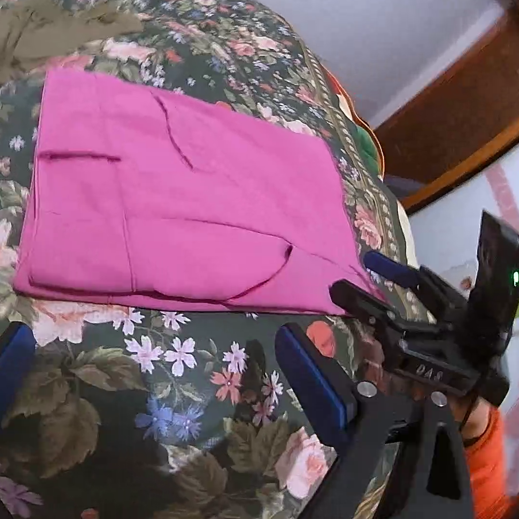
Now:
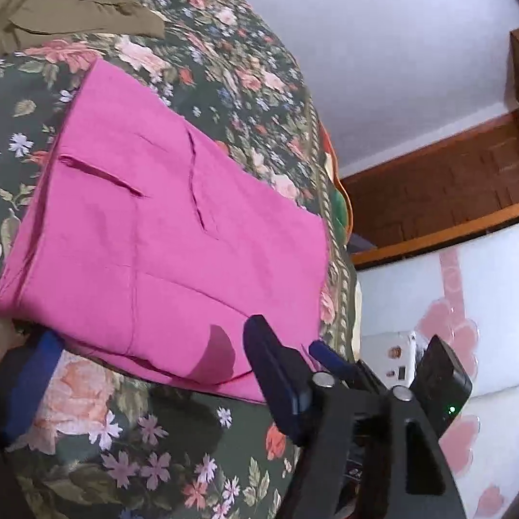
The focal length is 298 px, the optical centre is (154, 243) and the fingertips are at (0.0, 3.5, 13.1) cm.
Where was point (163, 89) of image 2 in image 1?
[155, 69]
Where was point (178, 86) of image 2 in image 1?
[168, 64]
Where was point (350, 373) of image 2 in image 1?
[412, 278]
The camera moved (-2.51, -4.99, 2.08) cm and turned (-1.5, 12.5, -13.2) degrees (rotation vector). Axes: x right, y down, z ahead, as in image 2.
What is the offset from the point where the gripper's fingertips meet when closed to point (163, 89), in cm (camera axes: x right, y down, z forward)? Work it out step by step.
Same point in image 1: (155, 69)
Lens distortion: too large to triangulate
Depth by eye ≈ 25.3 cm
Right of the camera ≈ 0.9 cm
Down from the camera ≈ -14.5 cm
Offset = (right, down, depth) − fingertips = (0.9, -14.5, 25.3) − (0.0, 3.5, 13.1) = (0.9, -18.0, 12.2) cm
Between the fingers? no
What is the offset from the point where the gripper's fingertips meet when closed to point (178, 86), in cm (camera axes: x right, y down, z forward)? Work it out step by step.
Same point in image 1: (168, 64)
Lens distortion: too large to triangulate
Depth by eye ≈ 26.7 cm
Right of the camera ≈ 2.4 cm
Down from the camera ≈ -15.7 cm
Offset = (right, down, depth) − fingertips = (2.4, -15.7, 26.7) − (0.0, 3.5, 13.1) = (2.4, -19.2, 13.6) cm
Between the fingers? no
